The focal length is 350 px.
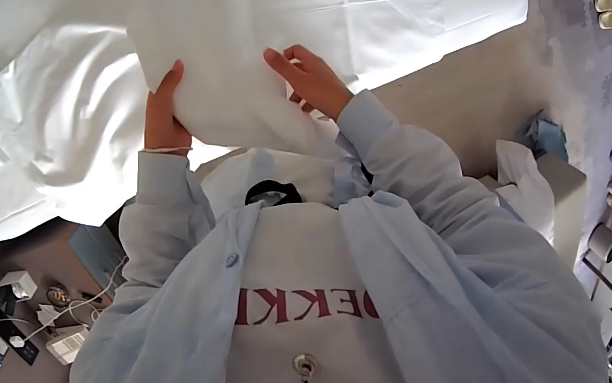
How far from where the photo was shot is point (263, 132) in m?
0.412

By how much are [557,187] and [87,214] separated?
1.551m

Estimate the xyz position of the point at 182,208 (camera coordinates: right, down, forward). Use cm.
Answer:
(-14.2, 2.1, 39.1)

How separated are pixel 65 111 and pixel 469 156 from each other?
4.933ft

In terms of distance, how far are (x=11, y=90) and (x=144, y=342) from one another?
0.769 metres

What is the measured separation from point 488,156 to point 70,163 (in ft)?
5.281

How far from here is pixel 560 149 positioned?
4.851ft

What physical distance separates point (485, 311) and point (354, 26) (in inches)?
25.06

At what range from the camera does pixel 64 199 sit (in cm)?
74.0

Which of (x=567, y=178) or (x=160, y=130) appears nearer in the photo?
(x=160, y=130)

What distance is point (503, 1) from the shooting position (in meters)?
0.705

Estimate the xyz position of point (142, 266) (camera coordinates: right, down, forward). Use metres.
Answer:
(-0.183, 0.091, 0.366)

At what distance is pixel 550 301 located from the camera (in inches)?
7.62

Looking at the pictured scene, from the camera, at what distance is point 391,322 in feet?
0.678

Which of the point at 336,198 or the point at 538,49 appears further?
the point at 538,49

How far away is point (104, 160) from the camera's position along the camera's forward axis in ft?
2.306

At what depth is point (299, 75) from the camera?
40.2 centimetres

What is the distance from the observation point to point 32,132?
65.3 centimetres

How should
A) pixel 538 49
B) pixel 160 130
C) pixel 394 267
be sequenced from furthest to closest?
pixel 538 49
pixel 160 130
pixel 394 267

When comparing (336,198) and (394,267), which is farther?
(336,198)

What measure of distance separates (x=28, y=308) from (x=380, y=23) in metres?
1.441

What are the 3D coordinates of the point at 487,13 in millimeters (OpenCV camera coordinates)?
(468, -416, 711)

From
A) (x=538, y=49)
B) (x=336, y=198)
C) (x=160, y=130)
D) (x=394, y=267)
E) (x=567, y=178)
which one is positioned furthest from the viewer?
(x=538, y=49)
